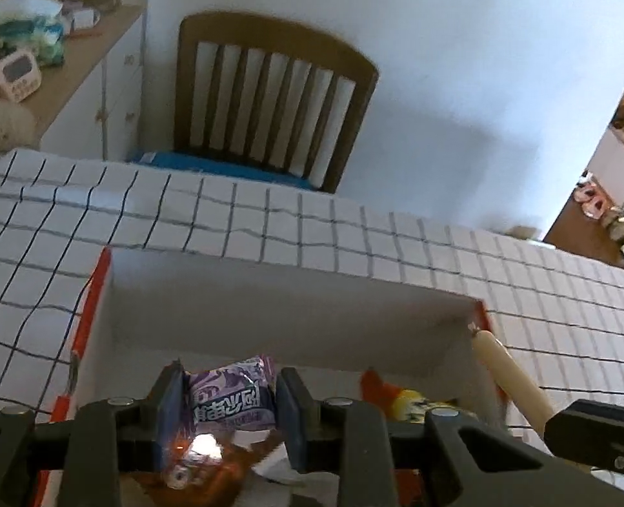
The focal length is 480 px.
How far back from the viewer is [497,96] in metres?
1.109

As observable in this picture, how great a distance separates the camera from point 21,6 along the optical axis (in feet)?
1.790

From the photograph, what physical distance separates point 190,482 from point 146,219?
0.296 m

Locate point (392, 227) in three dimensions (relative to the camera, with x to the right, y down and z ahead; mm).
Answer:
(93, -29, 548)

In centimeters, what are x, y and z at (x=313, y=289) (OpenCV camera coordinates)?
(0.1, 2.4, 32.7)

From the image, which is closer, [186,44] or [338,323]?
[338,323]

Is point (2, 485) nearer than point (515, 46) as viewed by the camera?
Yes

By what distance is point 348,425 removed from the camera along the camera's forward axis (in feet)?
0.314

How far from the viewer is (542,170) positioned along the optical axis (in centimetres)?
126.1

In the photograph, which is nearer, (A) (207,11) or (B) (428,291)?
(B) (428,291)

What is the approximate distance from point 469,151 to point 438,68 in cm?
25.4

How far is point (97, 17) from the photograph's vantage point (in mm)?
745

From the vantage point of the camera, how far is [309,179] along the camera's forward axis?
1.128 meters

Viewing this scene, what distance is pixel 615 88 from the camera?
1.077 m

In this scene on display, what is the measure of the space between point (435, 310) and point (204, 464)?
198 mm

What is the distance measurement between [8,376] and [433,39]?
1.049m

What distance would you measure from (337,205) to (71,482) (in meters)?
0.499

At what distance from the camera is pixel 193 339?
35.3 cm

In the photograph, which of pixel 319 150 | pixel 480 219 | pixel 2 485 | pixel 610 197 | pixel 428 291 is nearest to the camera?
pixel 2 485

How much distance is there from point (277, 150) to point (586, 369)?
84.3 cm

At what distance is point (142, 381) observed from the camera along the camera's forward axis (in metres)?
0.333

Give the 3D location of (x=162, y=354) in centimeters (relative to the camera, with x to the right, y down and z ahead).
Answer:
(-11.4, 7.8, 35.5)

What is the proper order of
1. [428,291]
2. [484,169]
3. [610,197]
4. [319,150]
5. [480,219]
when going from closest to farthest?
[428,291] < [319,150] < [484,169] < [480,219] < [610,197]
